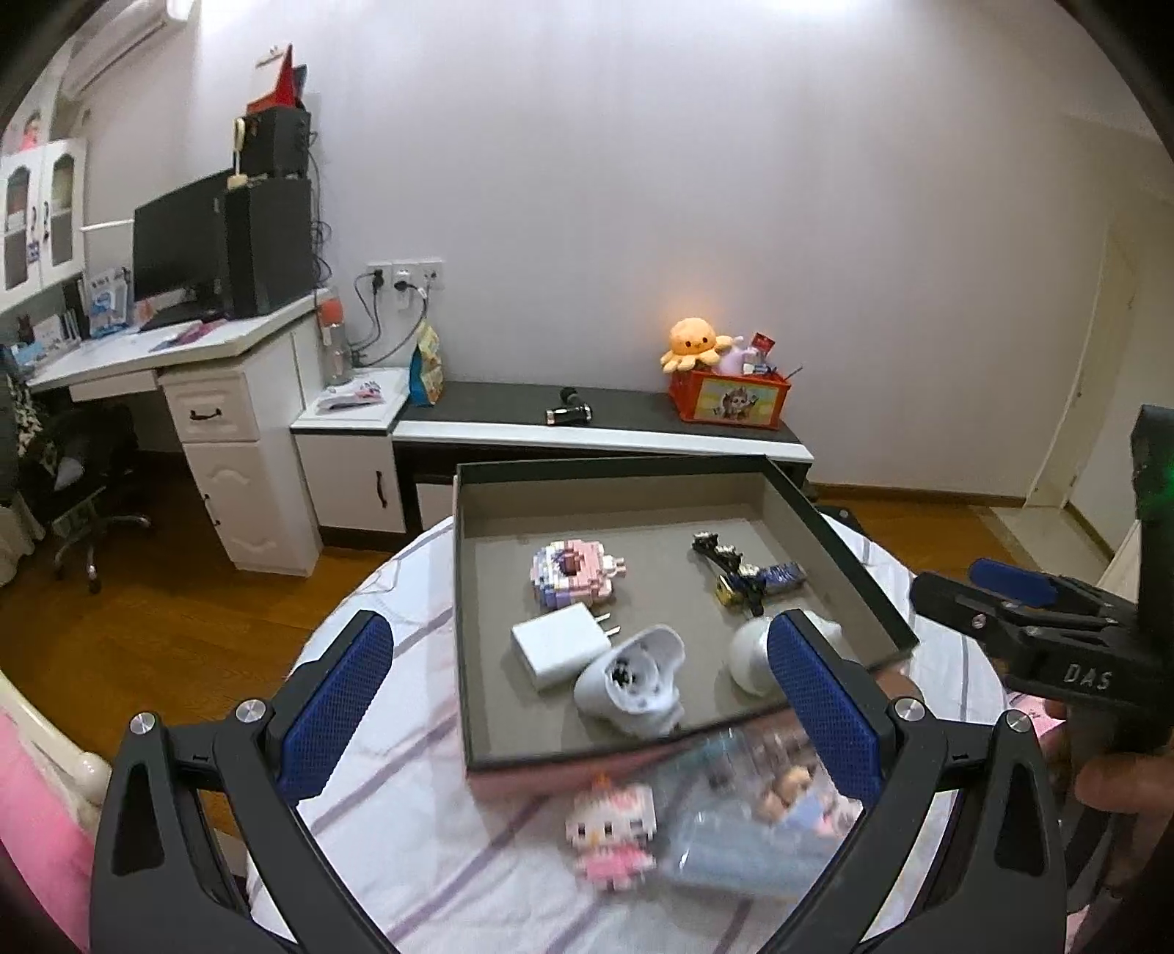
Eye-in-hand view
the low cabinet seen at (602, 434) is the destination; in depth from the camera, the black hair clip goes farther
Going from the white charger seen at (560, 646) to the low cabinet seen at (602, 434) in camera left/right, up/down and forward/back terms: 7.8 centimeters right, 22.1 centimeters up and 91.4 centimeters forward.
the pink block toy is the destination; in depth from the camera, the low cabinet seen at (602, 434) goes closer
